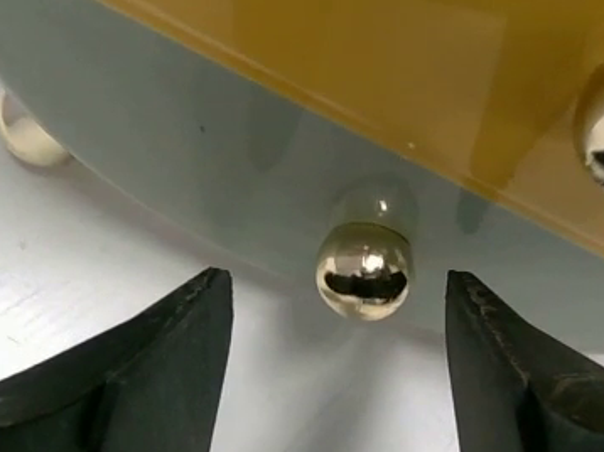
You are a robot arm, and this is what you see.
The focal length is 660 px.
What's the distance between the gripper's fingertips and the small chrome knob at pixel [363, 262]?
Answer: 12 millimetres.
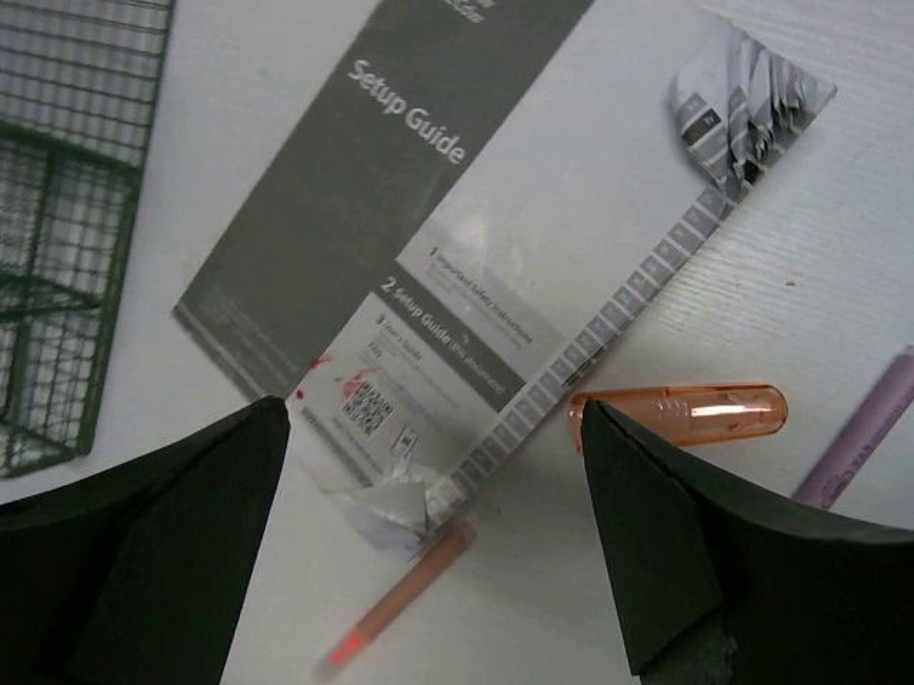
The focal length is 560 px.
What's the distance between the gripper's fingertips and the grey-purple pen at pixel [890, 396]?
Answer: 185 millimetres.
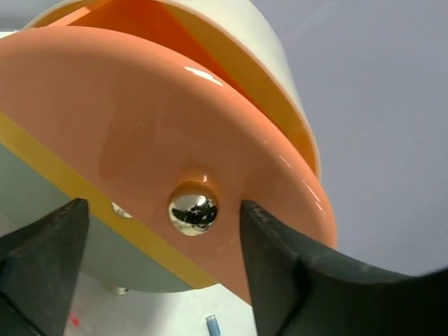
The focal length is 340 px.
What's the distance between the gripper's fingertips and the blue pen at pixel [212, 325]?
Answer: 316 millimetres.
